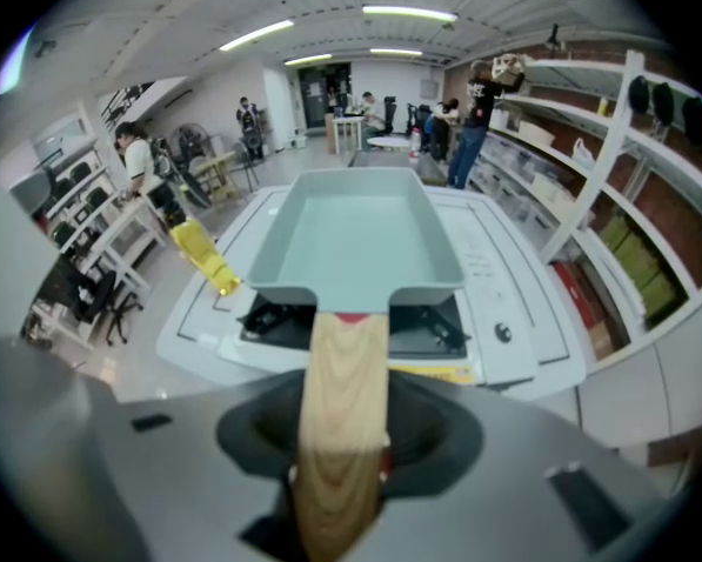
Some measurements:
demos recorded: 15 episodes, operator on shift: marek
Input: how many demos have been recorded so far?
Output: 15 episodes have been recorded.
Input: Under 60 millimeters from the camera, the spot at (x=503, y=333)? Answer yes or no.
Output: no
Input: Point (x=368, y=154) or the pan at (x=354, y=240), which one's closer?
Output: The pan at (x=354, y=240) is the nearer one.
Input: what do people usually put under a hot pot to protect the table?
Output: a trivet
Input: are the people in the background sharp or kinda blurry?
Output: they're a bit blurry and short on fine detail.
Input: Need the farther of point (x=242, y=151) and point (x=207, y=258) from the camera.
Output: Point (x=242, y=151) is the more distant one.
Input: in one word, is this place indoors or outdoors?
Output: indoors
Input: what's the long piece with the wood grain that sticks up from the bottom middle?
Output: it's the wooden handle of a pale green, square-cornered pan.
